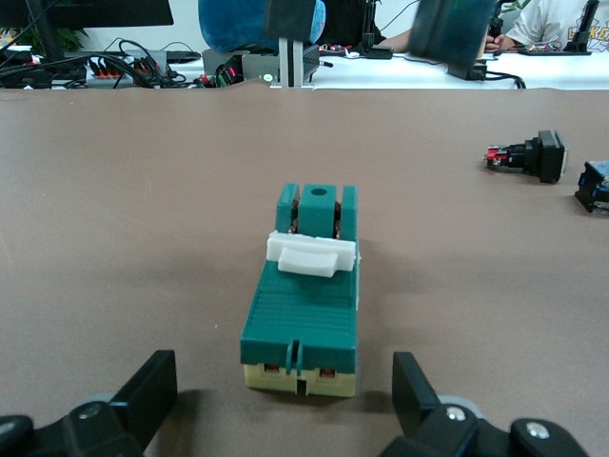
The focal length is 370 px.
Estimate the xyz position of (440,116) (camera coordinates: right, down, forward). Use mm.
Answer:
(186, -163, 516)

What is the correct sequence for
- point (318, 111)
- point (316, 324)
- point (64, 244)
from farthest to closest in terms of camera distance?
point (318, 111) > point (64, 244) > point (316, 324)

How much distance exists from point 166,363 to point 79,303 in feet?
0.28

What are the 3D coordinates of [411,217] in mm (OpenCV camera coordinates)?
(76, -11, 270)

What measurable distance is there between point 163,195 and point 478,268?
24.4 cm

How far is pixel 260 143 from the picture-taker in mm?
419

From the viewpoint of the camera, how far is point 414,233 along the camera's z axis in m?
0.25

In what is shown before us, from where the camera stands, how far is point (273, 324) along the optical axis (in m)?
0.14

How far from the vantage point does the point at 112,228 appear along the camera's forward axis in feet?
0.85

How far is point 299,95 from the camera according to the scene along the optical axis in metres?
0.64

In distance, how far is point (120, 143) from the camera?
0.43 meters

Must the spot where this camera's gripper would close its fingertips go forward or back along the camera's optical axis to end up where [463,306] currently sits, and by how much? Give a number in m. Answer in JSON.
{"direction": "forward", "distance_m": 0.026}

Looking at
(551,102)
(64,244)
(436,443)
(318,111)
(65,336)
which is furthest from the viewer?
(551,102)

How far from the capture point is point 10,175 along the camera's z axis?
1.130ft

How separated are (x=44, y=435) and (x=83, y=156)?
35.8cm

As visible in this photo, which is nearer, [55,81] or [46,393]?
[46,393]

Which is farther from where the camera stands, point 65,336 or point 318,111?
point 318,111

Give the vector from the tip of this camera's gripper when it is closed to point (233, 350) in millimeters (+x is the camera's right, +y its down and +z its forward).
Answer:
(-23, -9, 2)

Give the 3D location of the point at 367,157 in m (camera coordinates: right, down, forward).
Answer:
(0.062, -0.077, 0.377)

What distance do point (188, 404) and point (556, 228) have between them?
0.841 feet

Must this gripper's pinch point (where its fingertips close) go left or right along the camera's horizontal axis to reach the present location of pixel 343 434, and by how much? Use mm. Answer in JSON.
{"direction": "right", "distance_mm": 24}

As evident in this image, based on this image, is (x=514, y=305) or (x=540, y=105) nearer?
(x=514, y=305)

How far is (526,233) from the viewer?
0.25 m

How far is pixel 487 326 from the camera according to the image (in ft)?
0.58

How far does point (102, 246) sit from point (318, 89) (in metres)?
0.54

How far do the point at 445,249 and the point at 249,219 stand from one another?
136 mm

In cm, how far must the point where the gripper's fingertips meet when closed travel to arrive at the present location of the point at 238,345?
2.5
